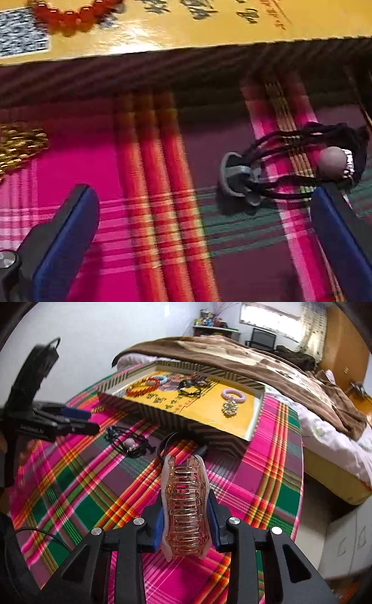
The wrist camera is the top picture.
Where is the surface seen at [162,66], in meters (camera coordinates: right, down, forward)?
(-0.011, -0.037, 0.151)

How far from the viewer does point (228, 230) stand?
0.149 m

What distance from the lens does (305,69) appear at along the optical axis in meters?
0.189

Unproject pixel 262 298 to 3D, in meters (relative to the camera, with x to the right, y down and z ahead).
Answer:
(0.031, 0.064, 0.137)

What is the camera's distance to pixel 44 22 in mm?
176

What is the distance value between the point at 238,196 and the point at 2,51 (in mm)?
144

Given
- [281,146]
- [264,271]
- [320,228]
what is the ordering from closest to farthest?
[320,228] < [264,271] < [281,146]

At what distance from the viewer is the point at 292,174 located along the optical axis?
16.5 cm

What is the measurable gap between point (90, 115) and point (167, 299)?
0.300 ft

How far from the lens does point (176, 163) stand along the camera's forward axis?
0.159m

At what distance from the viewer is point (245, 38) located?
193 mm

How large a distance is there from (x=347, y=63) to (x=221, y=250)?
13.7cm

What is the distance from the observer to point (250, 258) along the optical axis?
0.144 meters

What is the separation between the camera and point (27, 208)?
138 millimetres

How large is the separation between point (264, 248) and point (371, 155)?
8.4cm

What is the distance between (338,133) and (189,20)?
10.7 cm

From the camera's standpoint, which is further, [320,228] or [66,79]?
[66,79]

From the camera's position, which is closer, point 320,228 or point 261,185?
point 320,228

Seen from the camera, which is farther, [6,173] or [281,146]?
[281,146]

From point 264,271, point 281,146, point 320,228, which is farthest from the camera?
point 281,146

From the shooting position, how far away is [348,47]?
0.173 meters

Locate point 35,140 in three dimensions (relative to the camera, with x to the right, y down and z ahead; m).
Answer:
(-0.069, -0.003, 0.150)
